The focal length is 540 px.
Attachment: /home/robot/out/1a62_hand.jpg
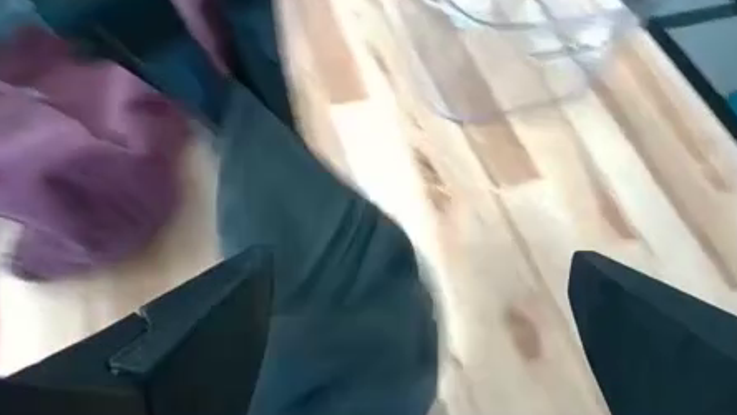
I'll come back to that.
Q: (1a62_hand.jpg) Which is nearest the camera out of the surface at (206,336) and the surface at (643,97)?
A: Of the surface at (206,336) and the surface at (643,97), nearest the camera position is the surface at (206,336).
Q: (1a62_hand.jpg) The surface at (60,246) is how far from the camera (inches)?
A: The distance between the lens and the surface at (60,246) is 12.0 inches.
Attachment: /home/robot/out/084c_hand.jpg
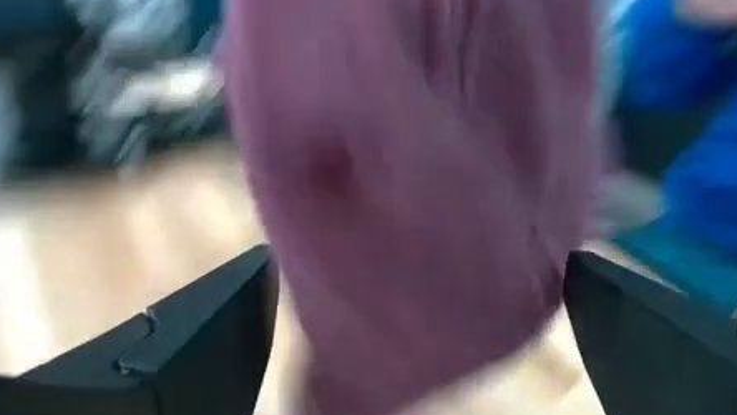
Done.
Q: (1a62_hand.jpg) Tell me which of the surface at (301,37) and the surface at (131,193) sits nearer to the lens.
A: Depth-wise, of the surface at (301,37) and the surface at (131,193), the nearer is the surface at (131,193).
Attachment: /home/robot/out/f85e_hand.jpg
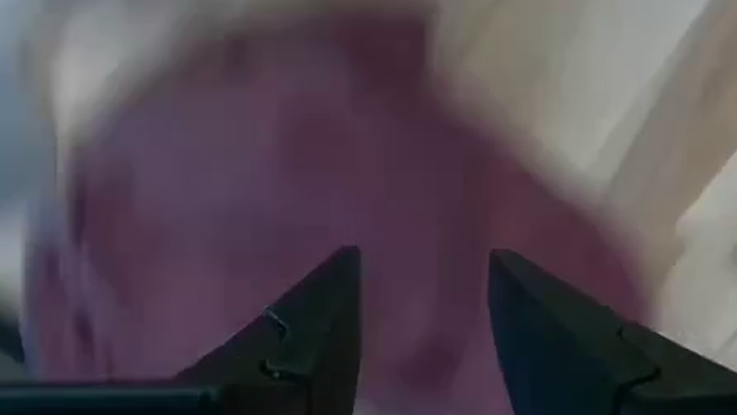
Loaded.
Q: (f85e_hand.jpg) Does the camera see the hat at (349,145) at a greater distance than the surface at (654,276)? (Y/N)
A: N
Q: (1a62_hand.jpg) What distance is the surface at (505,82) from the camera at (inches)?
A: The surface at (505,82) appears at a camera distance of 17.6 inches.
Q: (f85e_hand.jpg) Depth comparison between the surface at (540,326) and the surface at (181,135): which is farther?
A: Checking the surface at (540,326) against the surface at (181,135), the farther from the camera turns out to be the surface at (181,135).
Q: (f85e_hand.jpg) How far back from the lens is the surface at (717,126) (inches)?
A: The distance between the lens and the surface at (717,126) is 8.3 inches.
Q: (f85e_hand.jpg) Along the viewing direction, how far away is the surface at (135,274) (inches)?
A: The surface at (135,274) has a depth from the camera of 7.8 inches.
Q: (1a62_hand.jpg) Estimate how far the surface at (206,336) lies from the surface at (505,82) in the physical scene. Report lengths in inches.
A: The real-world distance between the surface at (505,82) and the surface at (206,336) is approximately 16.4 inches.
